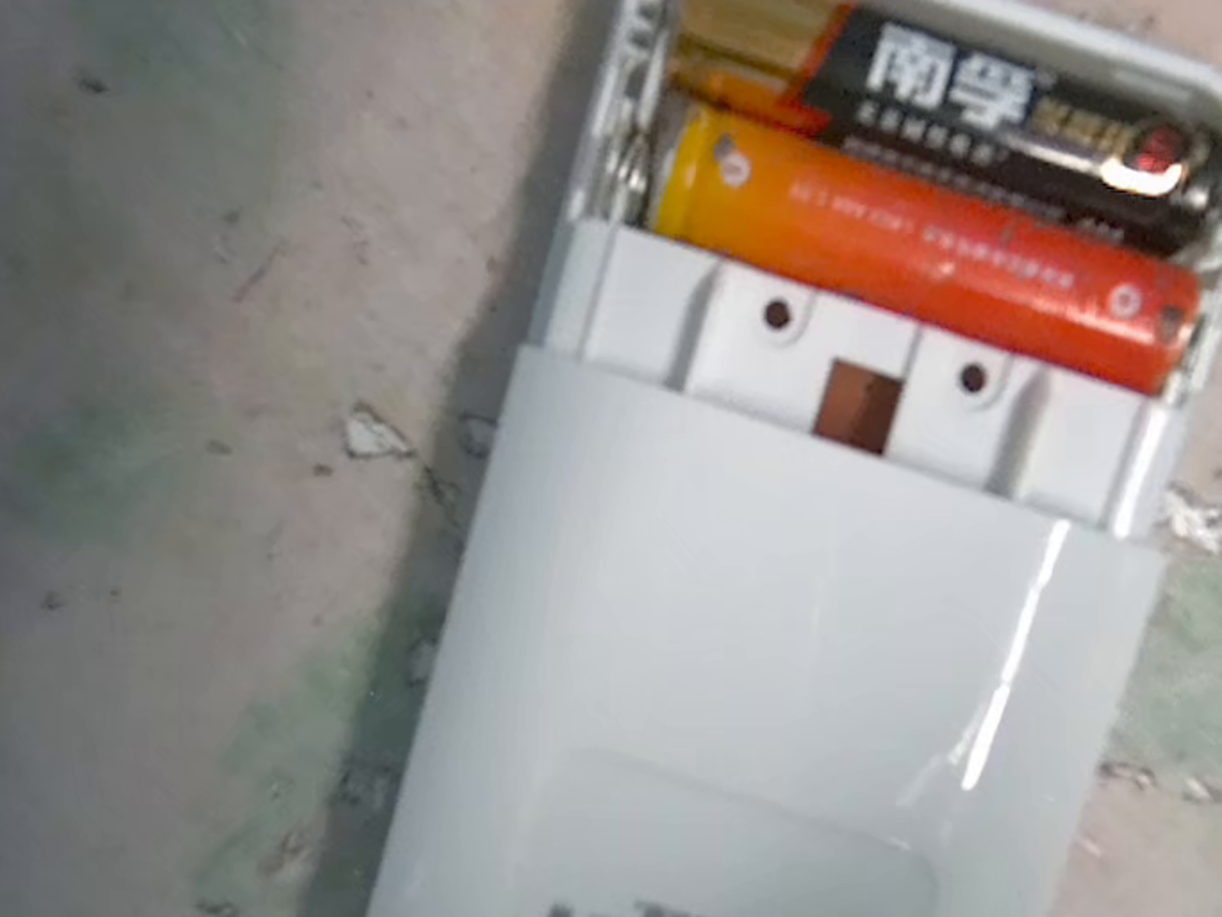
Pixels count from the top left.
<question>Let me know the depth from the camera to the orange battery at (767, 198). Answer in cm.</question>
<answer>Roughly 9.1 centimeters from the viewpoint.</answer>
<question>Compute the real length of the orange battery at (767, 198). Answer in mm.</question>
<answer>It measures roughly 42 millimeters.</answer>
